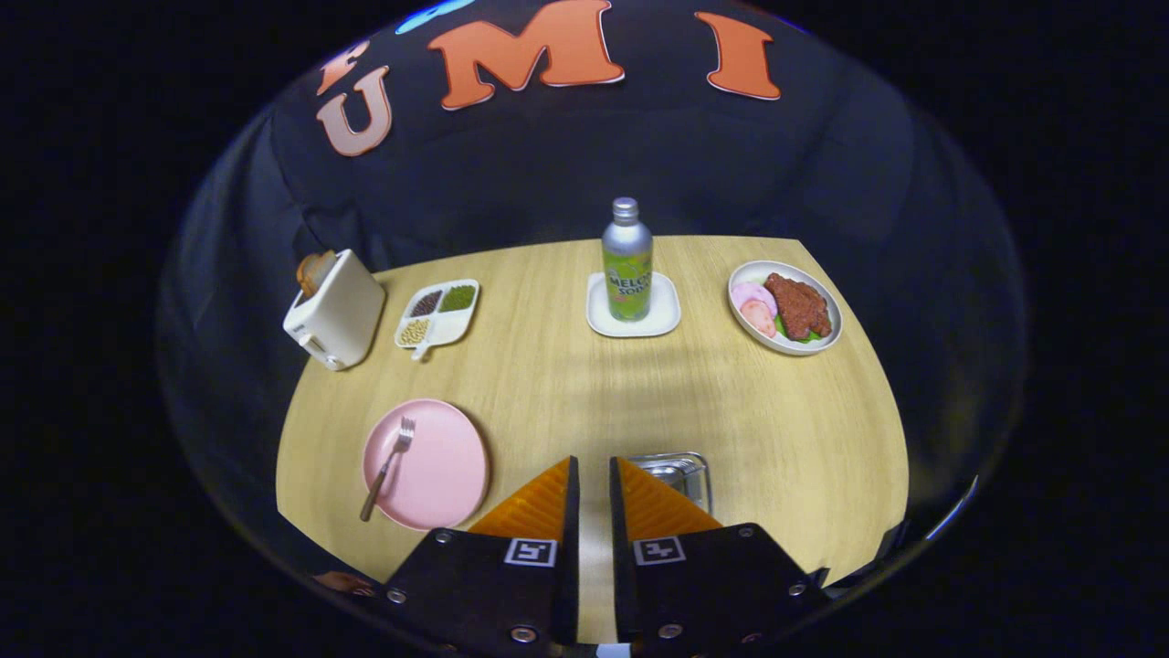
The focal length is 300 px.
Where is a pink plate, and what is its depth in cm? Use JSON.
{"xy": [432, 492], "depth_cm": 28.8}
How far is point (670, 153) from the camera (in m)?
0.483
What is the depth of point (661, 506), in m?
0.094
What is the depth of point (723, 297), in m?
0.455
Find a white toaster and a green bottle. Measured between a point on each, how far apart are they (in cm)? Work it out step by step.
White toaster: pixel (347, 313), depth ≈ 40.9 cm
Green bottle: pixel (626, 240), depth ≈ 31.9 cm
Difference across the image ≈ 49.0 cm
Depth difference = 40.9 - 31.9 = 9.0 cm
Total distance = √(difference across the image² + depth difference²) = √(49.0² + 9.0²) = 49.8 cm
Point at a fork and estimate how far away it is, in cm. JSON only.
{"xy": [407, 421], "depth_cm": 35.2}
